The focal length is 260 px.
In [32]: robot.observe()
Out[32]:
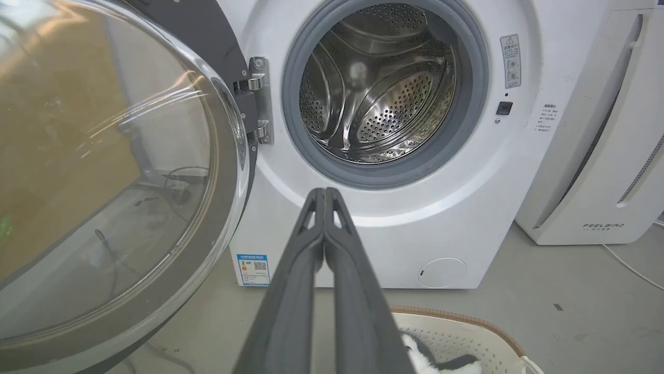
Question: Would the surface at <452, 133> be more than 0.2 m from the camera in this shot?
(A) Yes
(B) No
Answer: A

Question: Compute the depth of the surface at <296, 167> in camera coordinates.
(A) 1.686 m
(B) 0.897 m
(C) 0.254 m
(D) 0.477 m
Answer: D

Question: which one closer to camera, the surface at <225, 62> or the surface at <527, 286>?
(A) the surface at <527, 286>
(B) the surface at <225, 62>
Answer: B

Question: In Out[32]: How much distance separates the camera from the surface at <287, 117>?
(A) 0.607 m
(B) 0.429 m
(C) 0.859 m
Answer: B

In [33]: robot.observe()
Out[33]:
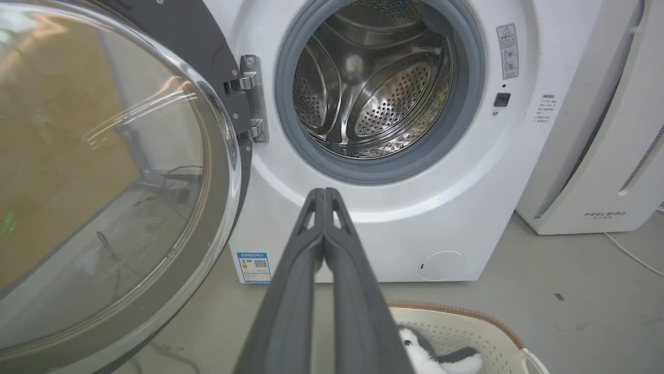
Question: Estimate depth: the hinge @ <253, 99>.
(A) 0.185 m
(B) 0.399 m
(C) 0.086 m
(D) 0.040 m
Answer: B

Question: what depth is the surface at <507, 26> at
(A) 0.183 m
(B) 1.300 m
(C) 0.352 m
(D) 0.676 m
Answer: C

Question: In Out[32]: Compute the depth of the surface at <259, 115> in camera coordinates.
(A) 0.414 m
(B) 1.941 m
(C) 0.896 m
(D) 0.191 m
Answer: A

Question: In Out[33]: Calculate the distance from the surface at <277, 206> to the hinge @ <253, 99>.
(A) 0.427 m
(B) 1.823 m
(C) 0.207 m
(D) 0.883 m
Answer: C

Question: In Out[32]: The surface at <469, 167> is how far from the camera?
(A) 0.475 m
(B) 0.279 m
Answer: A

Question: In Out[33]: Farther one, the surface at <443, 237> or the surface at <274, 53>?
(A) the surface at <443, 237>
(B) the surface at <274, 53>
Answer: A

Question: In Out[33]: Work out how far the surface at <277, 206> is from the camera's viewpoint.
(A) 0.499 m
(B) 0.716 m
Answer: A

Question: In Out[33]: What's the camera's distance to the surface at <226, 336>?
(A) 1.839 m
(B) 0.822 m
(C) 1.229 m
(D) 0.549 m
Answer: D

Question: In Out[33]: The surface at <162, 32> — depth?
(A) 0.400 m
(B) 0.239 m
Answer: B

